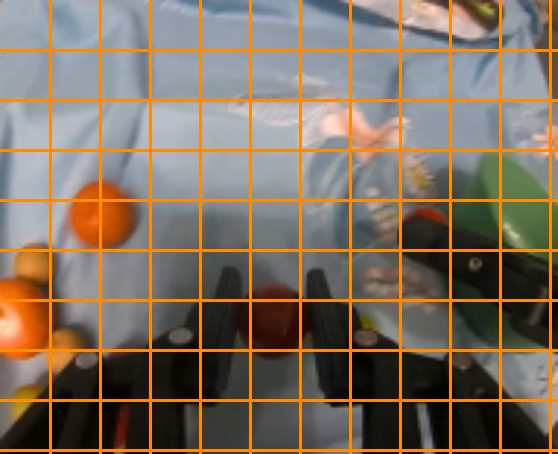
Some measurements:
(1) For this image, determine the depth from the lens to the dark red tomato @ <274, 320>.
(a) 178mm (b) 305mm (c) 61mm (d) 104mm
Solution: d
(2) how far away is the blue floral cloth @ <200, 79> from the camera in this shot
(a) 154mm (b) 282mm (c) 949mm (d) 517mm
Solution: b
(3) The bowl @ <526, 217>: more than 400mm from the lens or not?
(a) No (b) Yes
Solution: a
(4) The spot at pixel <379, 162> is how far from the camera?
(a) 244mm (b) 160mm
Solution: a
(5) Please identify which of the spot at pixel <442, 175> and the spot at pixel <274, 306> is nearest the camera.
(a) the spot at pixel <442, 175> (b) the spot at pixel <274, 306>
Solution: b
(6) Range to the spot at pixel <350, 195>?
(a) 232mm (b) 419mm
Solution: a
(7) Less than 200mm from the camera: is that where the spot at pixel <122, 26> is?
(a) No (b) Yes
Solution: a
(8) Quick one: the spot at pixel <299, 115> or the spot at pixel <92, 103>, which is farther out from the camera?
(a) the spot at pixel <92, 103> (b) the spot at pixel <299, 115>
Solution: b
